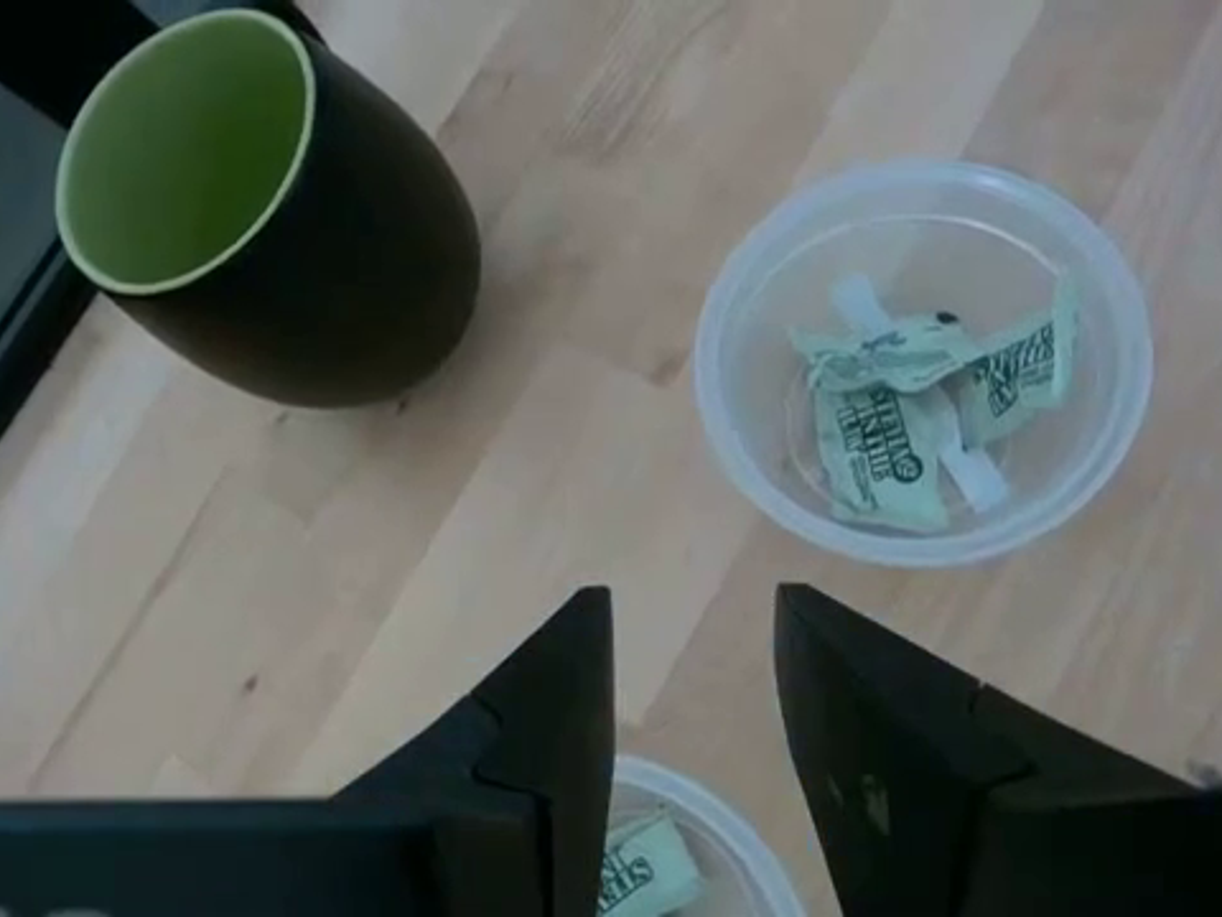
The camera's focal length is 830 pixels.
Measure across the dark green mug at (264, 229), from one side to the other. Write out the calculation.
True size ≈ 9.0 cm
Opposite edges: (172, 345), (376, 90)
Apparent size = sqrt((376 - 172)^2 + (345 - 90)^2) = 327 px
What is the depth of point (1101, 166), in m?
0.25
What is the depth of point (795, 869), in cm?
22.5
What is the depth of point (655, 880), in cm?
22.8
